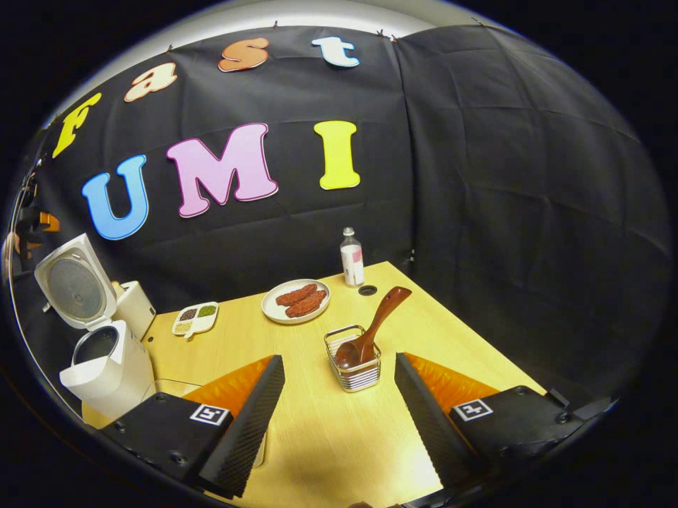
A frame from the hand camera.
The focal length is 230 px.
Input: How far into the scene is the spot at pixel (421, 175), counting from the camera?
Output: 92.5 centimeters
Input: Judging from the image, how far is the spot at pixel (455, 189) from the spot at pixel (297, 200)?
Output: 63.8 centimeters
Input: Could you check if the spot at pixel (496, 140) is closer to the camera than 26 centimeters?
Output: Nope
